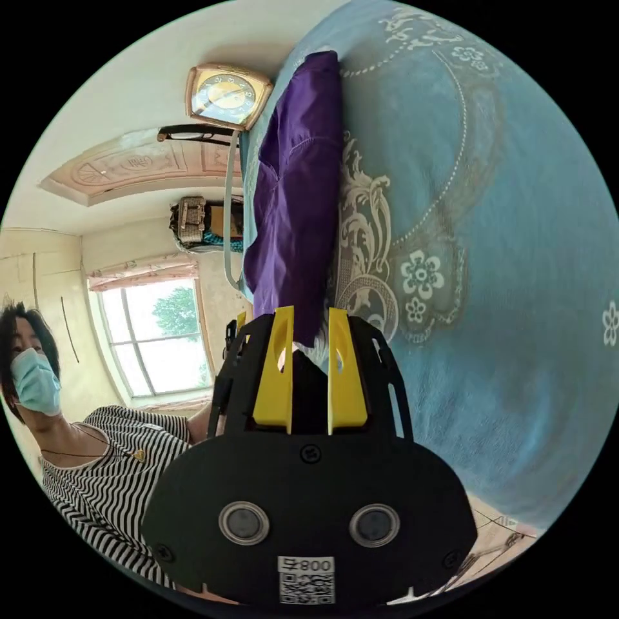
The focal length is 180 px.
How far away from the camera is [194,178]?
131.8 centimetres

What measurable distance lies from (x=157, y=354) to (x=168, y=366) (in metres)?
0.339

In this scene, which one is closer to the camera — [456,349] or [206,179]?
[456,349]

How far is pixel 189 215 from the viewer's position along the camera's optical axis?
1.591 meters

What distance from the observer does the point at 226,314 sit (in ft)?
9.450

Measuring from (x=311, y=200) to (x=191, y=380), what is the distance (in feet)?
13.426

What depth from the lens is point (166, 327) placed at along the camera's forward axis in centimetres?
259.7

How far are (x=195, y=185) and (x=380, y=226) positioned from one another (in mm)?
2139

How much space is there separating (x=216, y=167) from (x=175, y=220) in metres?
0.878

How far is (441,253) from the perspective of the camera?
11.6cm

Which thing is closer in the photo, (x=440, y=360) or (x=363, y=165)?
(x=440, y=360)

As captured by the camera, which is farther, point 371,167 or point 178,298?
point 178,298

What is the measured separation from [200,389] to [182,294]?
2.004 meters

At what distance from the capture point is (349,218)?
0.661ft

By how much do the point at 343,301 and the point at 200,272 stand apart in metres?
2.946

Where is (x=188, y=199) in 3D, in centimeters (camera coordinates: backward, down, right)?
(-153.0, -129.5, -142.0)

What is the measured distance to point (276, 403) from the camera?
6.4 cm

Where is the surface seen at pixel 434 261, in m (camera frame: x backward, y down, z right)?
(-0.122, -0.042, 0.098)

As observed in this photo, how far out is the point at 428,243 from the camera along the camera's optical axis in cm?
12.4

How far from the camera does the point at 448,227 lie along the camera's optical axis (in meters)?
0.106

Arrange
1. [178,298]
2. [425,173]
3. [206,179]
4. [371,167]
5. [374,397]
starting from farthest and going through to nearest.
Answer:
[178,298]
[206,179]
[371,167]
[425,173]
[374,397]

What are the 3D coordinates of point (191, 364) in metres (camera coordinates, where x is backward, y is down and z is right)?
(-2.995, 1.006, -2.371)

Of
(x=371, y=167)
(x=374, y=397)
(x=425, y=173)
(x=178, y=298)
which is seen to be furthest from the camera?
(x=178, y=298)
